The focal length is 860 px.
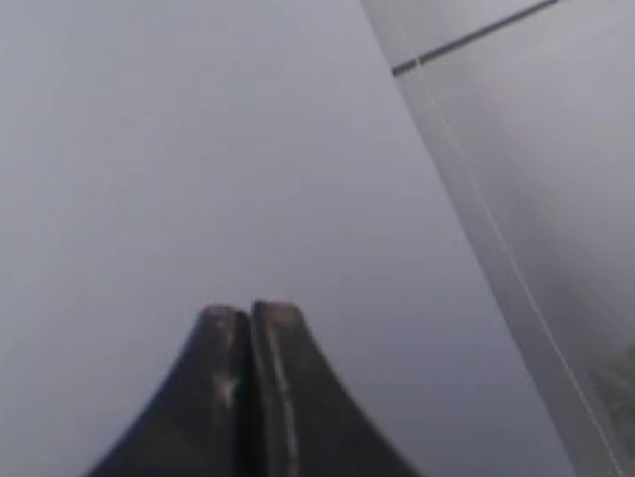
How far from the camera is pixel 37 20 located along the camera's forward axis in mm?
915

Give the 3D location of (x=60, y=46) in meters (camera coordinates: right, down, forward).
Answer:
(-0.284, -0.211, 0.925)

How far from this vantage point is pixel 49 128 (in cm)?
92.4

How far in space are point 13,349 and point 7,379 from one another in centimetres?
3.0

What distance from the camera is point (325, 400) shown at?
93mm

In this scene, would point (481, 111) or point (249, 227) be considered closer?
point (249, 227)

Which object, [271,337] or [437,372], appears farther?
[437,372]

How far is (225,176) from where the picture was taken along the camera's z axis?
0.99m

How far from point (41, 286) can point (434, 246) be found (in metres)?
0.46

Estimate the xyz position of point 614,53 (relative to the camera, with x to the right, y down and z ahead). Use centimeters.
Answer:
(42.0, -26.3, 124.4)

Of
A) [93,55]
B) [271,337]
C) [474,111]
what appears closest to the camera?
[271,337]

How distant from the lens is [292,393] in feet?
0.31

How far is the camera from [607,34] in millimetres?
1243

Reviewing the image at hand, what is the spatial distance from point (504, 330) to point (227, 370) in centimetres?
102.4

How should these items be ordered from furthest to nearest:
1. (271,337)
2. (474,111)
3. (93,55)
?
1. (474,111)
2. (93,55)
3. (271,337)

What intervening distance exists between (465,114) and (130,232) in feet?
1.68

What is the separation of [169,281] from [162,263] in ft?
0.07

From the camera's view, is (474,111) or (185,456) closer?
(185,456)

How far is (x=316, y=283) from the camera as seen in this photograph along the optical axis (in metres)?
1.02

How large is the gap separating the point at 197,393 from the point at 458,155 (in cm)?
114.7

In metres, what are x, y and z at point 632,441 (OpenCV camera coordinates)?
(0.250, 0.159, 0.744)

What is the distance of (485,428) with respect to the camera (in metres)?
1.08

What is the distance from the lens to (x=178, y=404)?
0.09 metres
